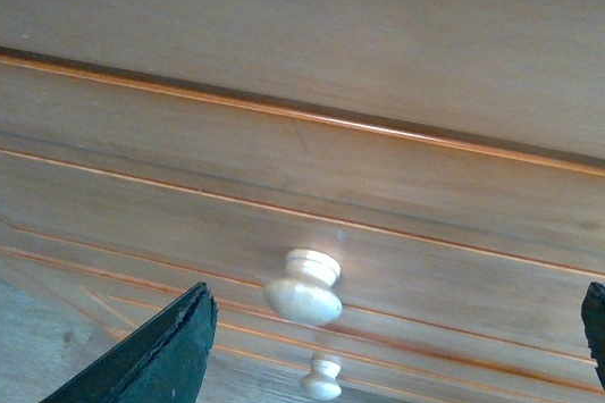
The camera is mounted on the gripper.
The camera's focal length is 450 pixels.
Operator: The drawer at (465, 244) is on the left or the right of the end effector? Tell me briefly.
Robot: Aligning the TCP with the drawer at (465, 244) requires a shift to the right.
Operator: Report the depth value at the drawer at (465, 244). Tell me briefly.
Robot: The camera is separated from the drawer at (465, 244) by 117 mm.
